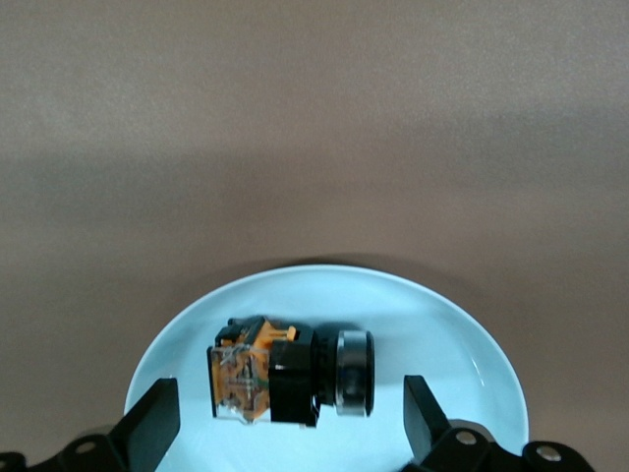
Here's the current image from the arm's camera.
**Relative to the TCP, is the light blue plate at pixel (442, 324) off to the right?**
yep

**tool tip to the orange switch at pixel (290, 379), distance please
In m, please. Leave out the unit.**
0.02

